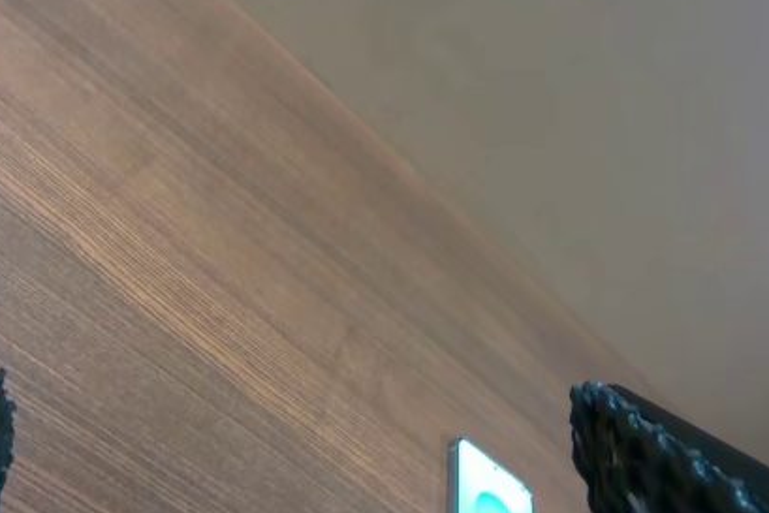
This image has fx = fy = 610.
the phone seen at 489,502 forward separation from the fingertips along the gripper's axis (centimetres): 17.5
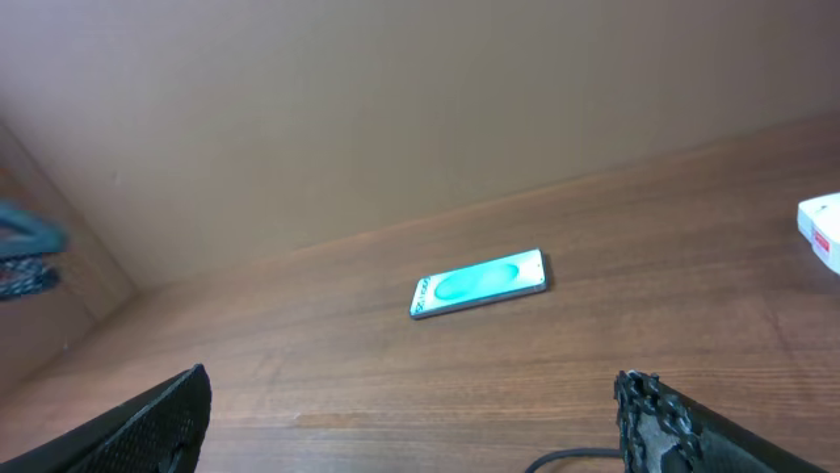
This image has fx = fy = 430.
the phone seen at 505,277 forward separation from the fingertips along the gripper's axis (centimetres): 30.9
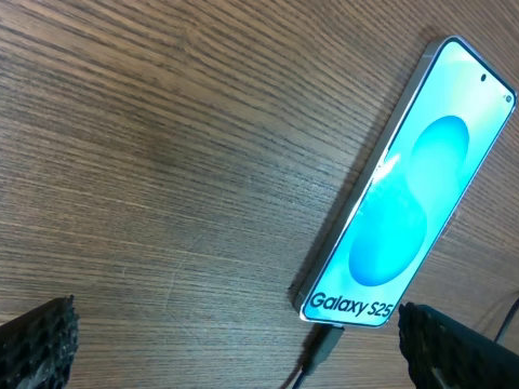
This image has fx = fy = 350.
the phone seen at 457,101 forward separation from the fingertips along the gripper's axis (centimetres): 9.3
